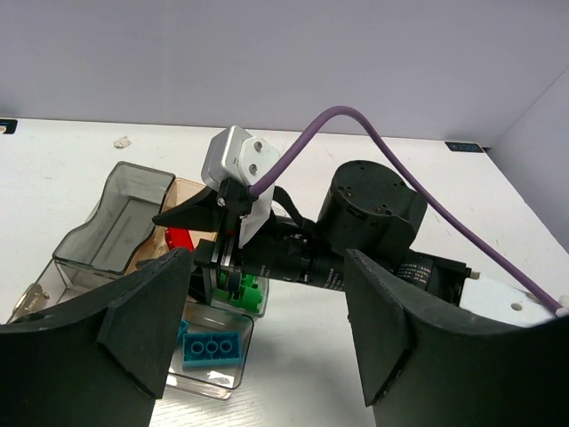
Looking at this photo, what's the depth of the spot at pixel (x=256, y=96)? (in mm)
626 mm
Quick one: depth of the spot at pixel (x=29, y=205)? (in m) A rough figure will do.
0.47 m
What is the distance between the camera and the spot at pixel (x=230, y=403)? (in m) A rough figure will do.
0.38 m
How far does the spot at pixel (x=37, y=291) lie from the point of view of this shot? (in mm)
362 mm
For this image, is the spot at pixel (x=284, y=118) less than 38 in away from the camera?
Yep
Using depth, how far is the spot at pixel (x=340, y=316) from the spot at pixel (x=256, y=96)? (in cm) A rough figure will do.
40 cm
